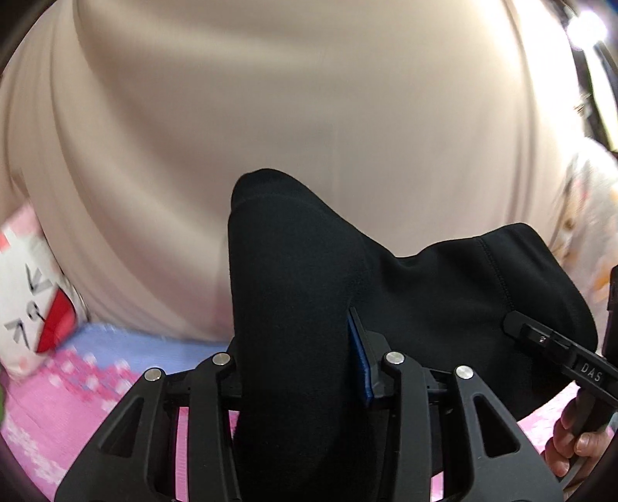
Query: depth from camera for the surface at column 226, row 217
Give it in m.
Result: 0.268 meters
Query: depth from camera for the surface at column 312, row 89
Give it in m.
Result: 0.215 meters
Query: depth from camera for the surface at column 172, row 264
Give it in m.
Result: 0.289 meters
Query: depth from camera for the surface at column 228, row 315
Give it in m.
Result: 0.358 meters
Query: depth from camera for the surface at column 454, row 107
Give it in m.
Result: 0.235 meters
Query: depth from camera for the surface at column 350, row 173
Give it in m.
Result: 0.262 meters
